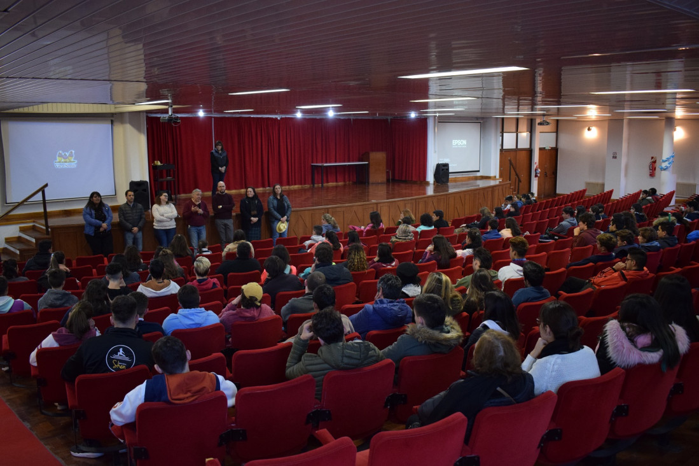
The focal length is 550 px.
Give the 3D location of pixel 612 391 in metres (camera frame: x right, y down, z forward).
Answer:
(1.48, 0.89, 3.12)

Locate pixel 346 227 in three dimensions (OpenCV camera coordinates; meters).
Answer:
(-0.07, -0.14, 14.48)

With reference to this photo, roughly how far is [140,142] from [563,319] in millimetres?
12553

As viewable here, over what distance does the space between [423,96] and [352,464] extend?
336 inches

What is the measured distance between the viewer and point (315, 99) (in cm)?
1090

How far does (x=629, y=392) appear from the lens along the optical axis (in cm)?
335

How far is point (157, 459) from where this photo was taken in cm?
291

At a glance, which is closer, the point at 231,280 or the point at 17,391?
the point at 17,391

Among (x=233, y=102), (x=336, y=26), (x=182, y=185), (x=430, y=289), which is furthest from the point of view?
(x=182, y=185)

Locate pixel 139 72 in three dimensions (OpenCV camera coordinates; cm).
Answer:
(-232, -177, 611)

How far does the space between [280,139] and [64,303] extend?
49.1 ft

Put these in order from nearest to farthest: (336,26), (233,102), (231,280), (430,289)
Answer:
1. (336,26)
2. (430,289)
3. (231,280)
4. (233,102)

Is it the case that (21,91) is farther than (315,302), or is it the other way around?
(21,91)

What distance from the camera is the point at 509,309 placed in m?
3.90

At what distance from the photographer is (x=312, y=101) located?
11.5m

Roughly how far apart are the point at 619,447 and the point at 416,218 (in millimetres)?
13091

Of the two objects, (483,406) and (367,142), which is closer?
(483,406)

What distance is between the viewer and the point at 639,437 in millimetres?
3787

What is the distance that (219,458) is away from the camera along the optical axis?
3111 mm

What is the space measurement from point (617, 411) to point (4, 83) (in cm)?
735

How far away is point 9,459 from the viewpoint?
3748 mm

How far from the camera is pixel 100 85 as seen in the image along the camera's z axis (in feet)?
24.8

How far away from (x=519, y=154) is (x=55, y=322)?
76.6 ft
